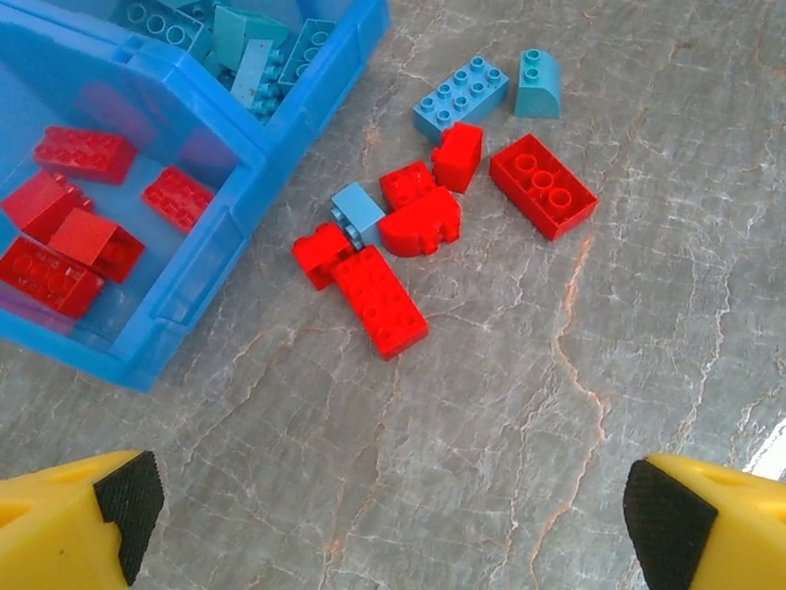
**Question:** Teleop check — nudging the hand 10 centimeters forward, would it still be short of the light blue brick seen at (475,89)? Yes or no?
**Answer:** yes

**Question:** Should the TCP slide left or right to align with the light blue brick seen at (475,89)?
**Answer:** right

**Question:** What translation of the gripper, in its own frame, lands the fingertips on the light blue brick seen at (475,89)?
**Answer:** right 5.5 centimeters; up 5.6 centimeters; forward 29.2 centimeters

